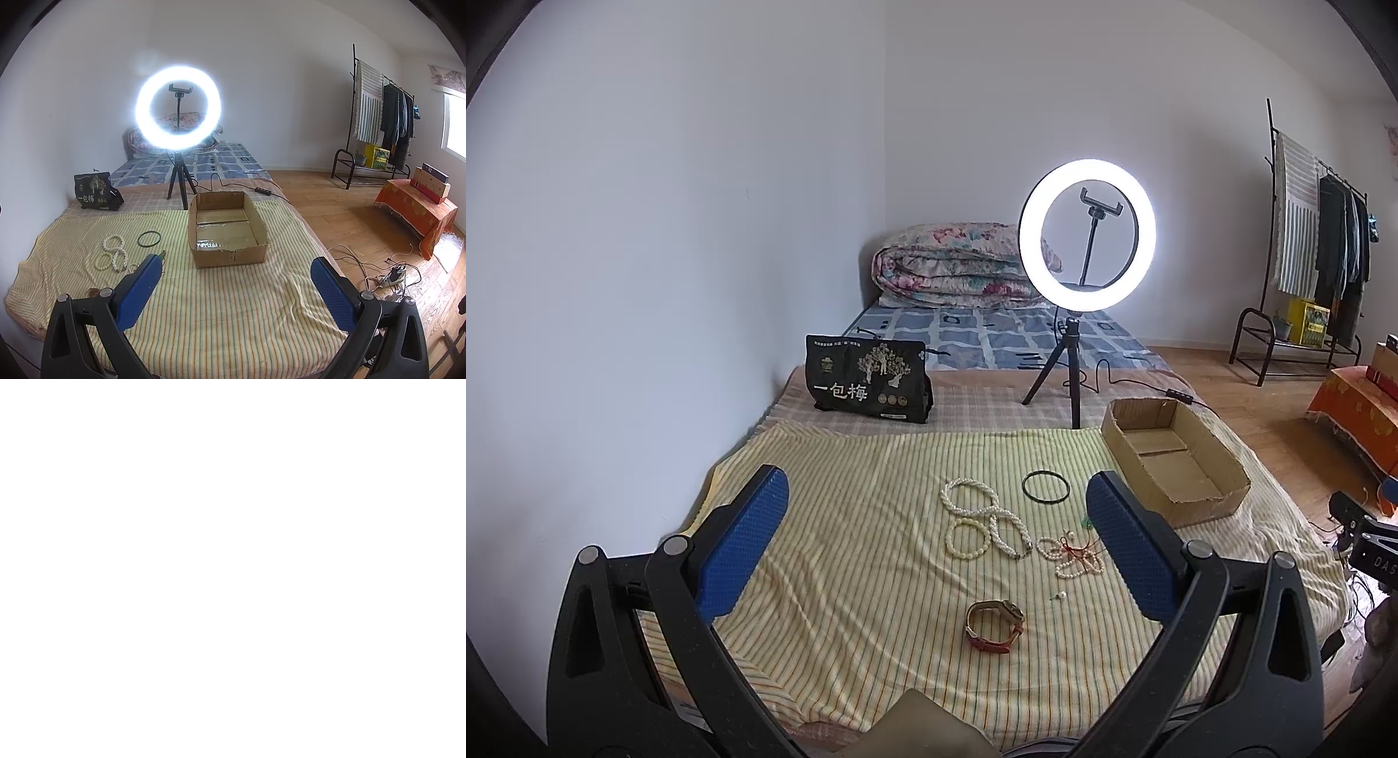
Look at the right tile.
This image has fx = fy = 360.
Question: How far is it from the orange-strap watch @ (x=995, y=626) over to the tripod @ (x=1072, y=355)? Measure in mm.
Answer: It's about 470 millimeters.

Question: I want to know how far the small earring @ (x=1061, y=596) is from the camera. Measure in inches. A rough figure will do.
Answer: Maybe 12 inches.

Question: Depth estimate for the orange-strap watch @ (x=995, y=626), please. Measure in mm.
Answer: It's about 293 millimeters away.

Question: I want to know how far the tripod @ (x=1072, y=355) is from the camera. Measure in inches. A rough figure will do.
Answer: The depth is 24 inches.

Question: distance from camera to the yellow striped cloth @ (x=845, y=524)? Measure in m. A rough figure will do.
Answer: I'd say 0.42 meters.

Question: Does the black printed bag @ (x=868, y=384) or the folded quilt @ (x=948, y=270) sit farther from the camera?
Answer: My answer is the folded quilt.

